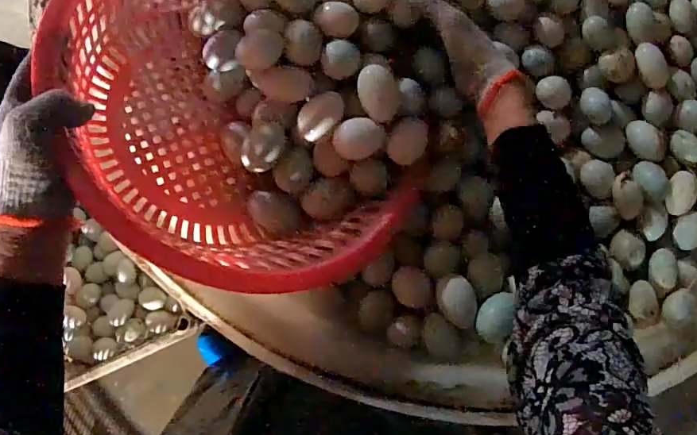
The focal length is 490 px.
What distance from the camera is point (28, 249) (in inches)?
11.17

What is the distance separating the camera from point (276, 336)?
0.458m

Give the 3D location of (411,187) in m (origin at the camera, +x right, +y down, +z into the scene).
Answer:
(0.065, -0.031, 0.496)

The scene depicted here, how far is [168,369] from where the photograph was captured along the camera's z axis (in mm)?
1307

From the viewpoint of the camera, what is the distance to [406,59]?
488 mm

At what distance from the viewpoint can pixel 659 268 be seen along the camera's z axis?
46.8cm

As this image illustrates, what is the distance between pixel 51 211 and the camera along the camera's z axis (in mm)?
292

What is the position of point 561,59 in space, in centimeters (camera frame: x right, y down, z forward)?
(26.2, -19.0, 52.5)

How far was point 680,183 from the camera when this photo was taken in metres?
0.472

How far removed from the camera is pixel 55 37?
318 millimetres

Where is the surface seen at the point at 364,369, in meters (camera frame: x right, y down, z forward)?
(0.018, 0.144, 0.450)

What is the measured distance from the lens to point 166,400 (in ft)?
4.277
